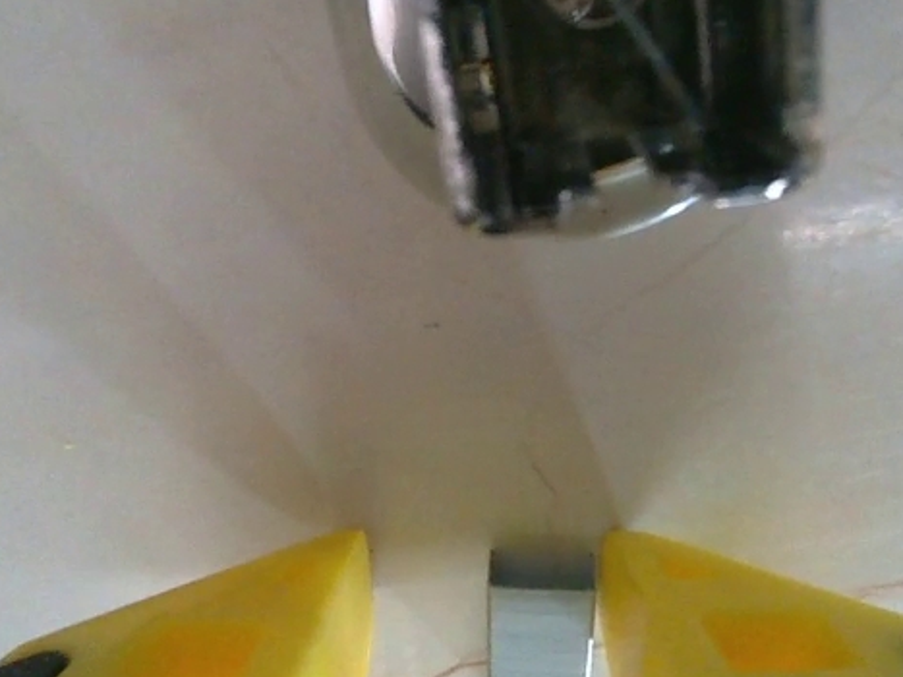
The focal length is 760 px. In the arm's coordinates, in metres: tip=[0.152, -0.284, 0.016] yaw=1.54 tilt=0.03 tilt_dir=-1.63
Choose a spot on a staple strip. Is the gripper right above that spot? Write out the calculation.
Staple strip: pixel (542, 664)
Where the gripper would land: (487, 568)
Gap right in the picture: about 0.007 m
Gap up in the picture: about -0.015 m
Picture right, in the arm's axes = (cos(yaw), sin(yaw)) = (cos(1.54), sin(1.54)) = (0.031, 1.000)
Picture up, in the arm's axes = (-sin(yaw), cos(yaw)) = (-1.000, 0.031)
Move = gap right * picture right + gap up * picture up = 0.007 * (0.031, 1.000) + (-0.015) * (-1.000, 0.031) = (0.015, 0.007) m
Goal = tip + move = (0.152, -0.284) + (0.015, 0.007) = (0.167, -0.277) m
Length of the move = sqrt(0.015^2 + 0.007^2) = 0.017 m
Lined up (within 0.02 m)? 0.017 < 0.02, so yes
